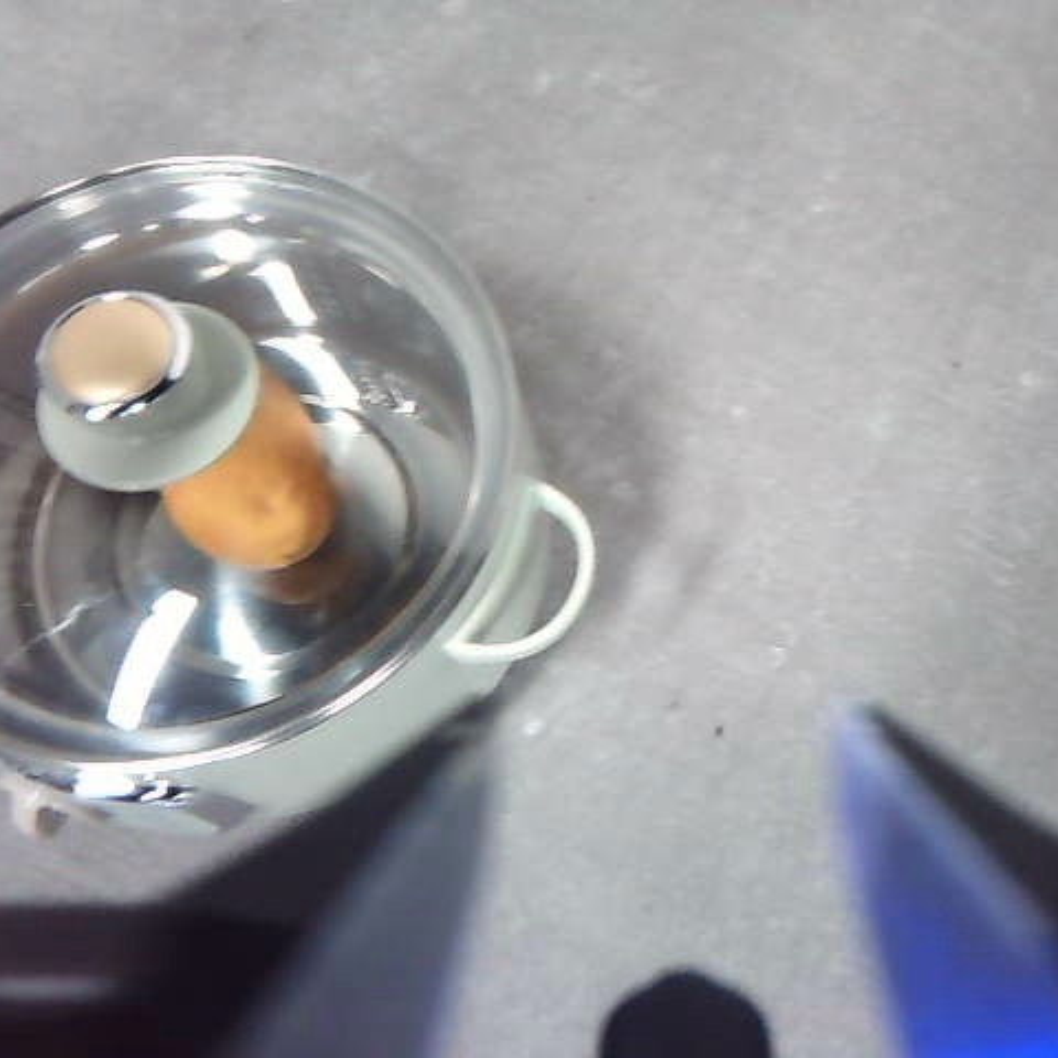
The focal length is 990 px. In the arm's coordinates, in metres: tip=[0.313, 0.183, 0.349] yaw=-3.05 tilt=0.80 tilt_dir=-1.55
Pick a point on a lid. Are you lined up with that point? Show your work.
Lid: at (106, 640)
Spot straight below the gripper: (605, 894)
Offset right in the image: about -0.210 m
Offset up in the image: about 0.093 m
Image right, in the arm's axes = (cos(yaw), sin(yaw)) = (cos(-3.05), sin(-3.05)) = (-0.996, -0.091)
Image up, in the arm's axes = (-sin(yaw), cos(yaw)) = (0.091, -0.996)
Move = offset right * image right + offset up * image up = -0.210 * (-0.996, -0.091) + 0.093 * (0.091, -0.996) = (0.218, -0.074) m
New position = tip + move = (0.313, 0.183) + (0.218, -0.074) = (0.531, 0.109) m
Length of the move = sqrt(0.218^2 + (-0.074)^2) = 0.230 m
Lined up (within 0.02 m)? 0.230 >= 0.02, so no
